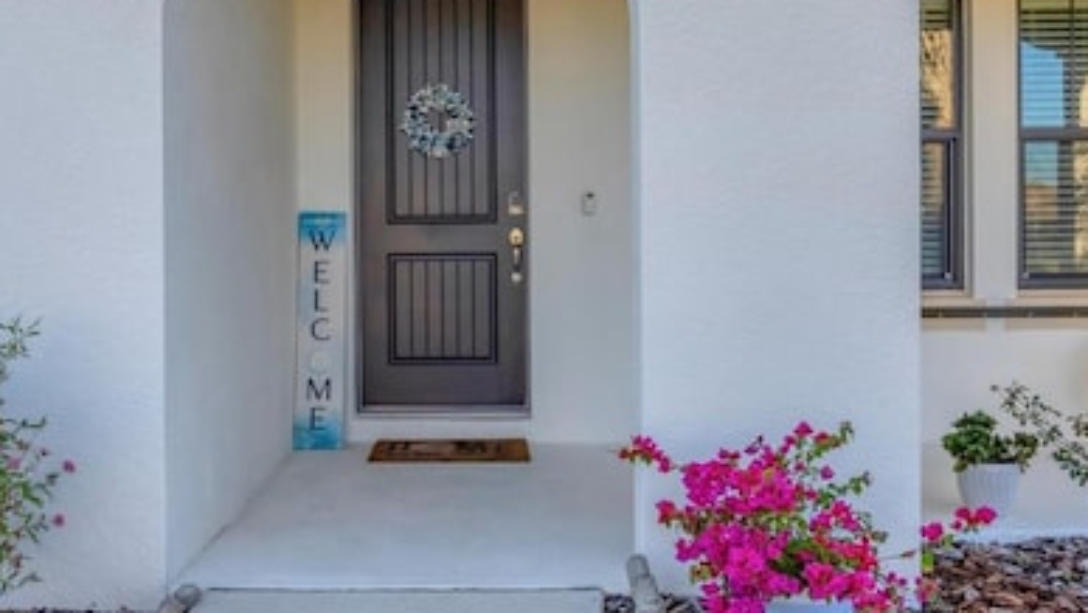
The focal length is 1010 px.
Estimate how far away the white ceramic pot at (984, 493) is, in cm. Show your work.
Edges: (954, 473), (1022, 473)
Actual size ≈ 27.3 cm
Apparent size = 1022 - 954 = 68 px
Depth = focal length × actual size / apparent size = 1010 × 27.3 / 68 = 405.5 cm
